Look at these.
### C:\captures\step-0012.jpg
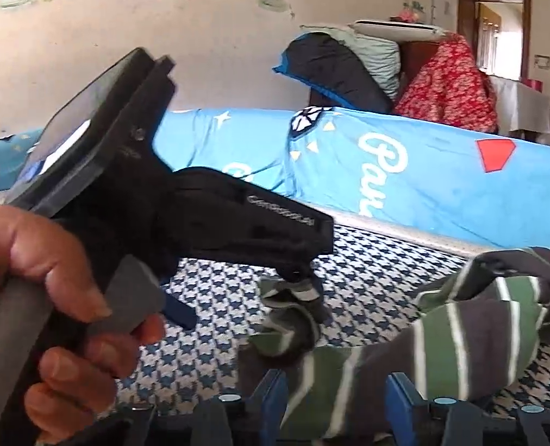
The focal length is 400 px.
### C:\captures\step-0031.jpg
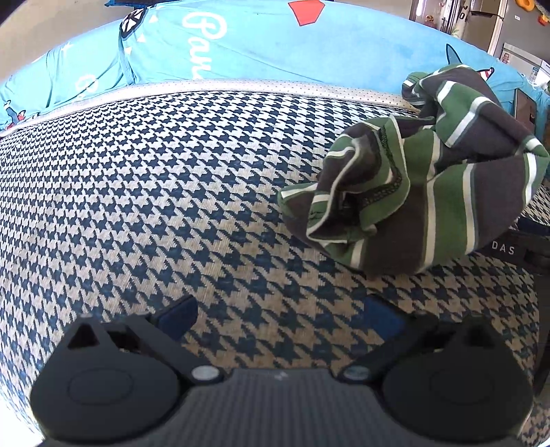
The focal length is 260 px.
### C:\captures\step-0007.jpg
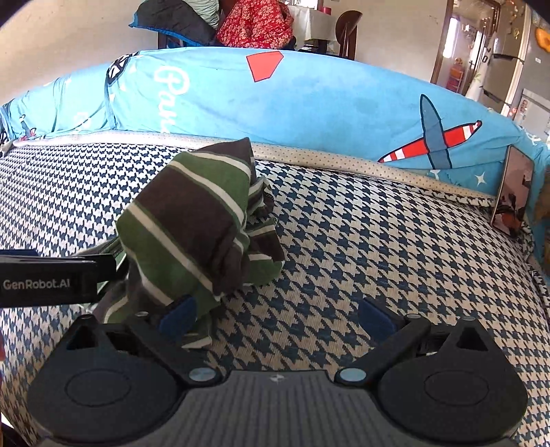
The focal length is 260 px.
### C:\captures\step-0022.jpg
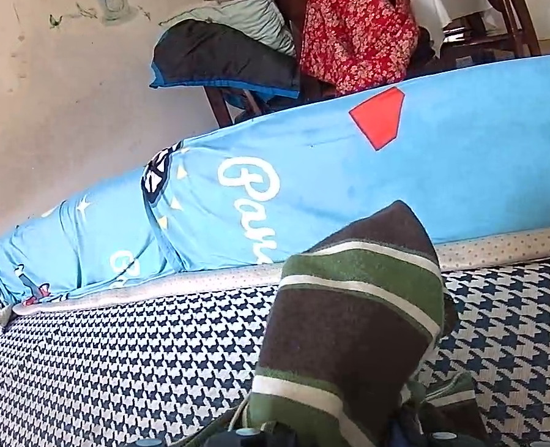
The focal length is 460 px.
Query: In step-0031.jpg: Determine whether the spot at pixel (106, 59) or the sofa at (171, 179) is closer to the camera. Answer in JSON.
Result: {"value": "sofa at (171, 179)"}
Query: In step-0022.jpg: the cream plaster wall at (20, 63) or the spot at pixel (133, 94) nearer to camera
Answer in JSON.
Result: {"value": "cream plaster wall at (20, 63)"}
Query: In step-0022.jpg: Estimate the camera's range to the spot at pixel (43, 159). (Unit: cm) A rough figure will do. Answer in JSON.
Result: {"value_cm": 149}
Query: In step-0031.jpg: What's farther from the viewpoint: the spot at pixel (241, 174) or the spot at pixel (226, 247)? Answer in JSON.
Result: {"value": "spot at pixel (241, 174)"}
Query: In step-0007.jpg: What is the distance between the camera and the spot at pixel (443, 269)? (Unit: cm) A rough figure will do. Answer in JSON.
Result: {"value_cm": 25}
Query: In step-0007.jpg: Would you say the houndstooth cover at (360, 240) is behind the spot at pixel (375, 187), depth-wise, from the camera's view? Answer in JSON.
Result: {"value": false}
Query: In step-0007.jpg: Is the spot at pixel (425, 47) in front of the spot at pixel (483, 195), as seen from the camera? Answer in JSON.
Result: {"value": false}
